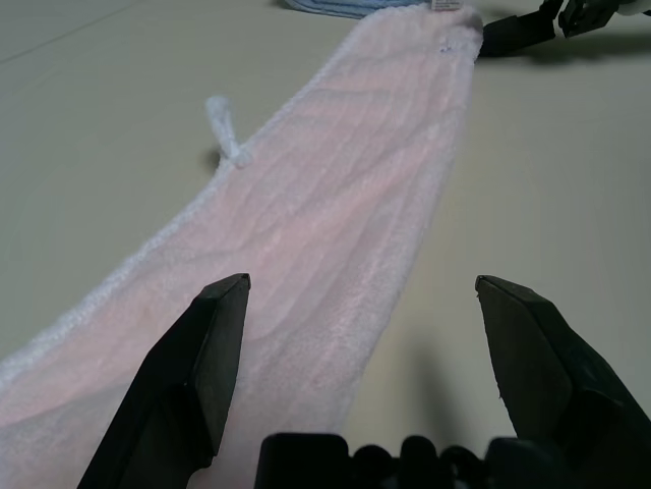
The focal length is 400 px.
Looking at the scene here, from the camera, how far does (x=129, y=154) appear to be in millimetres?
248

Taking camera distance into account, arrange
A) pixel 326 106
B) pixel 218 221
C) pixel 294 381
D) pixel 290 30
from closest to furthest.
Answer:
pixel 294 381 → pixel 218 221 → pixel 326 106 → pixel 290 30

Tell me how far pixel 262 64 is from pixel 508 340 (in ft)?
0.994

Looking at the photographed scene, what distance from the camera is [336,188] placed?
22.1 cm

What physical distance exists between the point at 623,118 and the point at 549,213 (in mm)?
131

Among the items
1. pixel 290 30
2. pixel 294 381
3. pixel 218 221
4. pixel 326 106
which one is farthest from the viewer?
pixel 290 30

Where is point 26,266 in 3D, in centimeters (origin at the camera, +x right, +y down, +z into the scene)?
(-14.2, 0.8, 18.9)

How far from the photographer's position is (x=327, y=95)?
0.287 metres

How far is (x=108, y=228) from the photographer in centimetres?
20.5

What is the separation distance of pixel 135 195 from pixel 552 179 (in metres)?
0.240

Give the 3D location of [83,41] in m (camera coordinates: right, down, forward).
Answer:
(-0.221, -0.190, 0.362)

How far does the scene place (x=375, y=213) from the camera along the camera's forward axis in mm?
210

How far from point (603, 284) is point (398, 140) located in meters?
0.138

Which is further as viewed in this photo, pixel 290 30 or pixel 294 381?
pixel 290 30

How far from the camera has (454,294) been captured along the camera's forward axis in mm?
181

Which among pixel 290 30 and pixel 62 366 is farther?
pixel 290 30

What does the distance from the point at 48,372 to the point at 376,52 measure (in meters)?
0.323

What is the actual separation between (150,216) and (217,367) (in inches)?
5.68

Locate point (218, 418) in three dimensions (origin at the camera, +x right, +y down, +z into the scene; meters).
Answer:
(-0.024, 0.037, 0.089)

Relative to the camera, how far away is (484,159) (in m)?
0.248

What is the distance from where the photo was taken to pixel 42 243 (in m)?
0.198

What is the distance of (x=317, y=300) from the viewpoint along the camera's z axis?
175mm

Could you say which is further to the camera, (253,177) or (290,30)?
(290,30)
